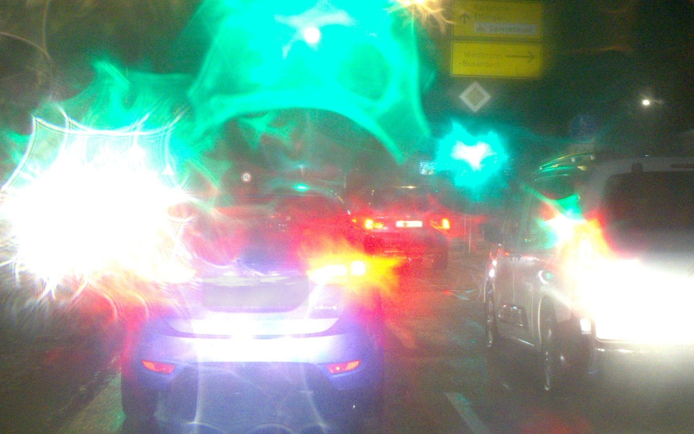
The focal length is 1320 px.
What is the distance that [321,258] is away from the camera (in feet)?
26.2

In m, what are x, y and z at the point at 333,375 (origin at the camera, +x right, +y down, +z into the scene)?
(-0.08, 0.95, 7.95)

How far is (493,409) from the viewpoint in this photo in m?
9.32

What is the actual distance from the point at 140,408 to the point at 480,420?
229 cm

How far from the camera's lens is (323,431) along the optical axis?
7957 millimetres

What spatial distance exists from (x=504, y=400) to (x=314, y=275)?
196cm

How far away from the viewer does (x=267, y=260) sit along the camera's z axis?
7.95 m

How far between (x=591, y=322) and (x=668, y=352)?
0.55 m

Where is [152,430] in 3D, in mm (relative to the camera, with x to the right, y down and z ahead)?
(-1168, 1271, 7894)

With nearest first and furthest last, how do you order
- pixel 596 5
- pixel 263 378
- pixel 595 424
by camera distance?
pixel 263 378 < pixel 595 424 < pixel 596 5

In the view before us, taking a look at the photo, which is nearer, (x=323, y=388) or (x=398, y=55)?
(x=323, y=388)

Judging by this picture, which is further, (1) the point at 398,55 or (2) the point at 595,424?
(1) the point at 398,55

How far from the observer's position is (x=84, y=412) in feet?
25.9

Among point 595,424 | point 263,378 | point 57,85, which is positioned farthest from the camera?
point 57,85

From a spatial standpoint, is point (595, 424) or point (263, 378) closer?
point (263, 378)

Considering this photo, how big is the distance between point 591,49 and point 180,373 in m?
26.1

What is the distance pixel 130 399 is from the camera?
7.89 metres

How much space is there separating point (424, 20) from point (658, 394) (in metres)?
24.6

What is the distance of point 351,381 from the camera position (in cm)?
796

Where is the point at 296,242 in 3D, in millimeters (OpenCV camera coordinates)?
(-306, 151, 7979)

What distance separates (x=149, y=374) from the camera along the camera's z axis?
793 centimetres

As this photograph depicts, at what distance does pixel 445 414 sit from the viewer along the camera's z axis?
896 centimetres

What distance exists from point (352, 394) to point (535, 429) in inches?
55.7
